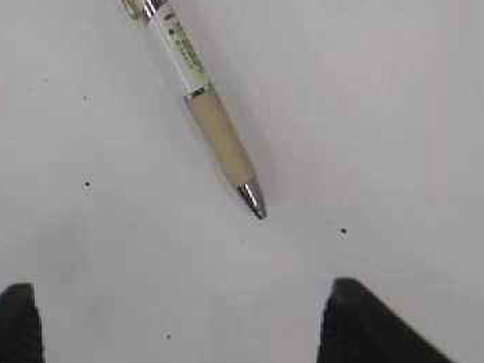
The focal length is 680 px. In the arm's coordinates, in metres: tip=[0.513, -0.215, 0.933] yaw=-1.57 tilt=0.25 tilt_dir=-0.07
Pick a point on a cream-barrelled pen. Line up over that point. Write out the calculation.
Cream-barrelled pen: at (169, 50)
Where the gripper would land: (164, 160)
Offset right in the picture ≈ 0.002 m
Offset up in the picture ≈ 0.042 m
Picture right, in the arm's axes = (cos(yaw), sin(yaw)) = (cos(-1.57), sin(-1.57)) = (0.001, -1.000)
Picture up, in the arm's axes = (-sin(yaw), cos(yaw)) = (1.000, 0.001)
Move = offset right · picture right + offset up · picture up = 0.002 · (0.001, -1.000) + 0.042 · (1.000, 0.001) = (0.042, -0.002) m
Target = tip + move = (0.513, -0.215) + (0.042, -0.002) = (0.555, -0.217) m
Distance to move = √(0.042² + (-0.002)²) = 0.042 m
Lined up already (within 0.02 m)? 0.042 ≥ 0.02, so no
